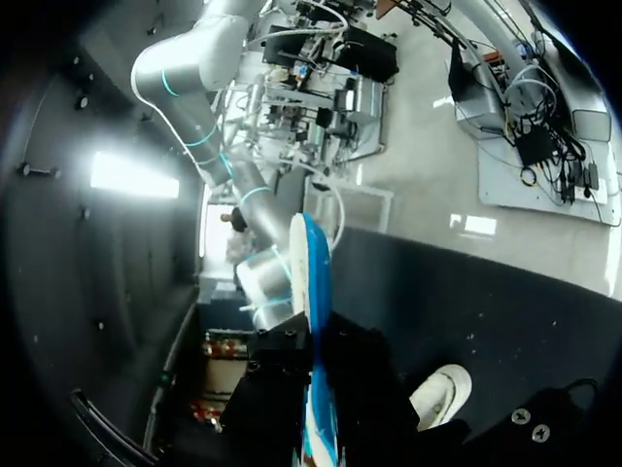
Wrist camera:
In camera coordinates, the surface at (433, 301) has a depth of 1 foot.
Looking through the camera, the surface at (191, 278) is about 16 feet away.
The camera sees the surface at (196, 269) at a depth of 16 feet.
Between the surface at (159, 137) and the surface at (410, 337), the one that comes first in depth is the surface at (410, 337).
